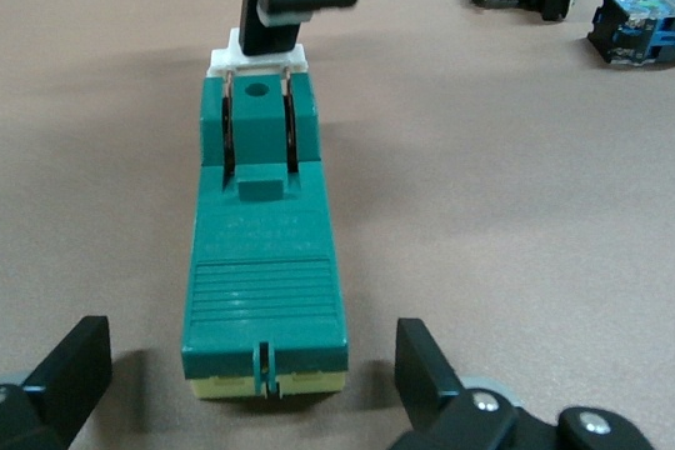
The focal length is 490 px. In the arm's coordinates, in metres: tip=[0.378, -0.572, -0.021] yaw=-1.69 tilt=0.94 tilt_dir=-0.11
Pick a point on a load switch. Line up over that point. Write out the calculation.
Load switch: pixel (265, 271)
Where the gripper would land: (253, 346)
Offset right in the picture ≈ 0.006 m
Offset up in the picture ≈ 0.001 m
Picture right, in the arm's axes = (cos(yaw), sin(yaw)) = (cos(-1.69), sin(-1.69)) = (-0.119, -0.993)
Picture up, in the arm's axes = (-sin(yaw), cos(yaw)) = (0.993, -0.119)
Move = offset right * picture right + offset up * picture up = 0.006 * (-0.119, -0.993) + 0.001 * (0.993, -0.119) = (0.000, -0.006) m
New position = tip + move = (0.378, -0.572) + (0.000, -0.006) = (0.378, -0.578) m
Length of the move = sqrt(0.000^2 + (-0.006)^2) = 0.006 m
Lined up before moving (within 0.02 m)? 0.006 < 0.02, so yes
